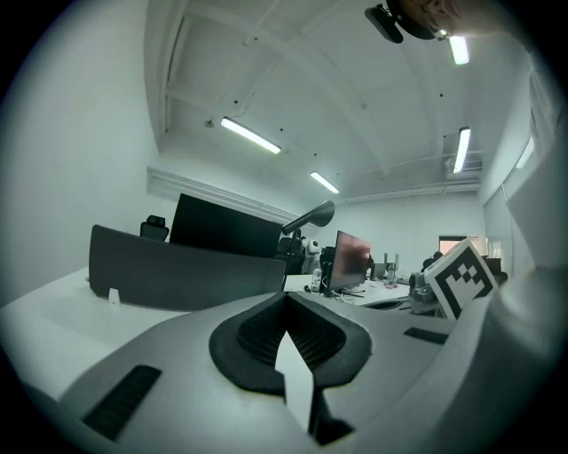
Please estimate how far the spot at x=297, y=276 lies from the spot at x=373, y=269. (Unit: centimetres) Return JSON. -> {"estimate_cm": 106}
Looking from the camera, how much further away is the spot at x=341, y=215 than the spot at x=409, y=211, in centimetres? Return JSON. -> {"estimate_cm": 146}
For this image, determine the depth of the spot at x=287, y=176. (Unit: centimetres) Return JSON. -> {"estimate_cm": 413}
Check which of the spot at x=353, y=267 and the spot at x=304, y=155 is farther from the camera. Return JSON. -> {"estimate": "spot at x=304, y=155"}
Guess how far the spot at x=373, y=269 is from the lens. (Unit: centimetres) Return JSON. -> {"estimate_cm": 158}
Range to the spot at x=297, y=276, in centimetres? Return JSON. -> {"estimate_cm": 145}
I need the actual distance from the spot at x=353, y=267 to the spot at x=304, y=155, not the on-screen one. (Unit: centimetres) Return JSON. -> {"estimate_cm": 319}
